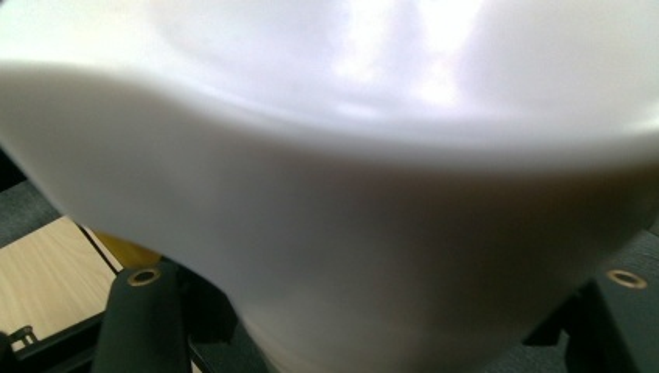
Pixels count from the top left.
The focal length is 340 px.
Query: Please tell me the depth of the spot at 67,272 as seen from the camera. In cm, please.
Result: about 48.1 cm
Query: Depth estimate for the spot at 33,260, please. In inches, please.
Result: about 19.4 in
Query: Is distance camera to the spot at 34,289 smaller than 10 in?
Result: no
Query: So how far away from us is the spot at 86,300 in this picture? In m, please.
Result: about 0.453 m
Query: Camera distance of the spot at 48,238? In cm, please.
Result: about 51.8 cm
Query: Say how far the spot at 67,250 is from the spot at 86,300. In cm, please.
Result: about 10.1 cm
